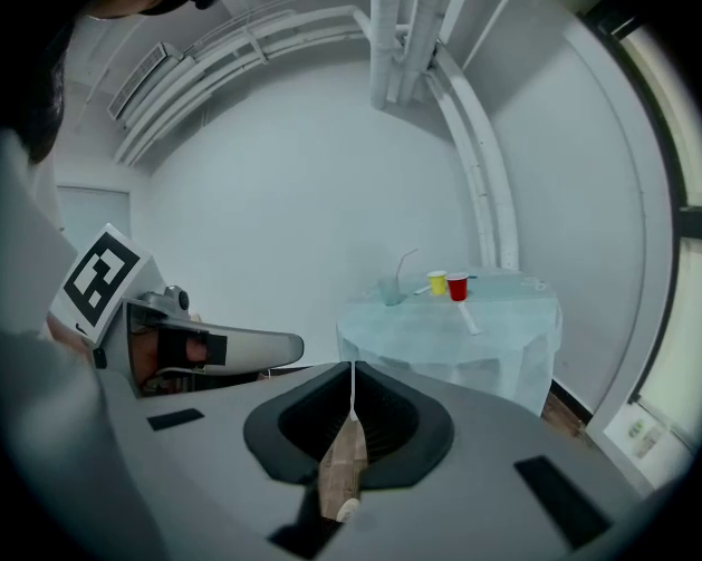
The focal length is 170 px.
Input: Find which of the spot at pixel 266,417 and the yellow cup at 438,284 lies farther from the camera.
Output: yellow cup at 438,284
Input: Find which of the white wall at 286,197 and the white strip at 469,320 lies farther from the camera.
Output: white wall
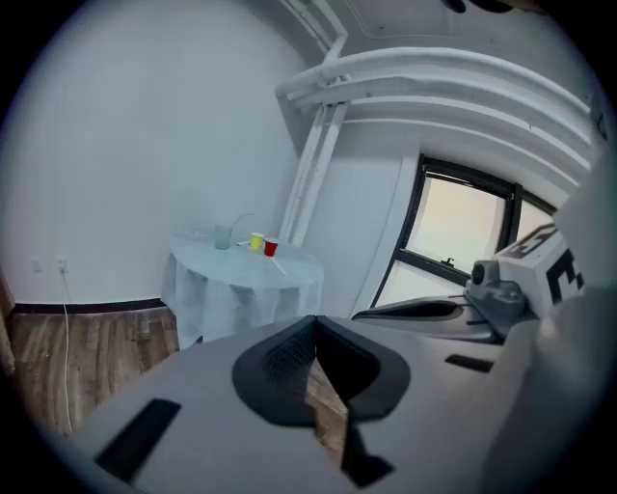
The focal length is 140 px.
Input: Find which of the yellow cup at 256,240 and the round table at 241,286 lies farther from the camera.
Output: yellow cup
